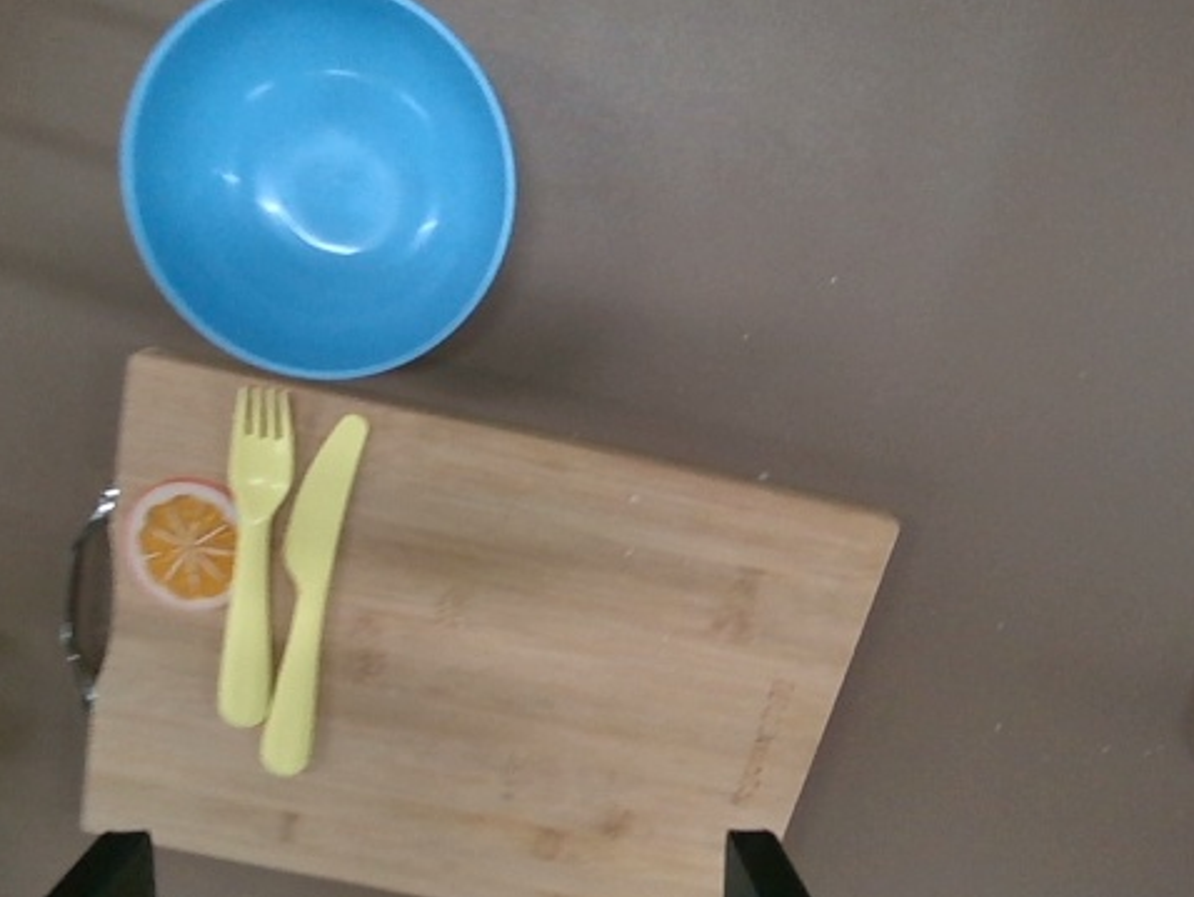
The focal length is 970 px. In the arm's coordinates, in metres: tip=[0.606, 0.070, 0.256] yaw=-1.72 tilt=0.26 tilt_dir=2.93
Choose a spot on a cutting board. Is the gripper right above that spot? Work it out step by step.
Cutting board: pixel (585, 650)
Where the gripper would land: (485, 429)
Error right in the picture ≈ 0.041 m
Error up in the picture ≈ -0.103 m
Picture right, in the arm's axes = (cos(yaw), sin(yaw)) = (cos(-1.72), sin(-1.72)) = (-0.149, -0.989)
Picture up, in the arm's axes = (-sin(yaw), cos(yaw)) = (0.989, -0.149)
Move = error right × picture right + error up × picture up = 0.041 × (-0.149, -0.989) + (-0.103) × (0.989, -0.149) = (-0.108, -0.025) m
Goal = tip + move = (0.606, 0.070) + (-0.108, -0.025) = (0.498, 0.045) m
Distance to move = √((-0.108)² + (-0.025)²) = 0.111 m
Lined up (within 0.02 m)? 0.111 ≥ 0.02, so no
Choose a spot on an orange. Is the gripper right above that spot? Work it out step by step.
Orange: pixel (181, 530)
Where the gripper would land: (485, 429)
Error right in the picture ≈ -0.130 m
Error up in the picture ≈ -0.041 m
Picture right, in the arm's axes = (cos(yaw), sin(yaw)) = (cos(-1.72), sin(-1.72)) = (-0.149, -0.989)
Picture up, in the arm's axes = (-sin(yaw), cos(yaw)) = (0.989, -0.149)
Move = error right × picture right + error up × picture up = -0.130 × (-0.149, -0.989) + (-0.041) × (0.989, -0.149) = (-0.021, 0.135) m
Goal = tip + move = (0.606, 0.070) + (-0.021, 0.135) = (0.585, 0.205) m
Distance to move = √((-0.021)² + 0.135²) = 0.137 m
Lined up (within 0.02 m)? 0.137 ≥ 0.02, so no
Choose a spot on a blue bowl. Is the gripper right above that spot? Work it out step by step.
Blue bowl: pixel (320, 173)
Where the gripper would land: (485, 429)
Error right in the picture ≈ -0.060 m
Error up in the picture ≈ 0.101 m
Picture right, in the arm's axes = (cos(yaw), sin(yaw)) = (cos(-1.72), sin(-1.72)) = (-0.149, -0.989)
Picture up, in the arm's axes = (-sin(yaw), cos(yaw)) = (0.989, -0.149)
Move = error right × picture right + error up × picture up = -0.060 × (-0.149, -0.989) + 0.101 × (0.989, -0.149) = (0.109, 0.044) m
Goal = tip + move = (0.606, 0.070) + (0.109, 0.044) = (0.715, 0.114) m
Distance to move = √(0.109² + 0.044²) = 0.118 m
Lined up (within 0.02 m)? 0.118 ≥ 0.02, so no
